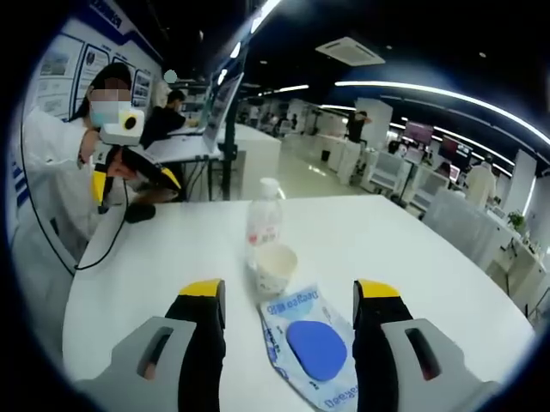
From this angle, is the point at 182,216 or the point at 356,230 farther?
the point at 356,230

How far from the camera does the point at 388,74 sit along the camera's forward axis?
9.433 ft

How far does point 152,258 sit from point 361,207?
72.6cm

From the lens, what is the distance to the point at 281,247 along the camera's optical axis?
0.956 ft

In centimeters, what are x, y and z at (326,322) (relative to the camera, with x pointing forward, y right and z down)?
(23.4, 6.5, 19.2)

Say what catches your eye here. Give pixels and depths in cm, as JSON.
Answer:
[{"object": "packet", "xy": [314, 347], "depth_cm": 19.4}]

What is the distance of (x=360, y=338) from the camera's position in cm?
6.1

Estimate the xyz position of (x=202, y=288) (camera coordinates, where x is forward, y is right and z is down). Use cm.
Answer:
(8.7, -4.7, 5.1)

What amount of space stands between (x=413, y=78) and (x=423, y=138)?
1611 millimetres

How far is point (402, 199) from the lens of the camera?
2954 millimetres

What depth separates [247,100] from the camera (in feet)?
15.00

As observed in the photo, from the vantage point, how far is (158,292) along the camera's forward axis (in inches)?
8.95

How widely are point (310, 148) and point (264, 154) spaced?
3.44 m

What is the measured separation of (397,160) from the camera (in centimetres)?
227.0

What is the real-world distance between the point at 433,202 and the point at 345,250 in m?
0.72

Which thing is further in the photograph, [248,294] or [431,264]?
[431,264]

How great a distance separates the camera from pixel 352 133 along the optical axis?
315.5 cm

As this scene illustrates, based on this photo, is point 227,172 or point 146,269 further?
point 227,172
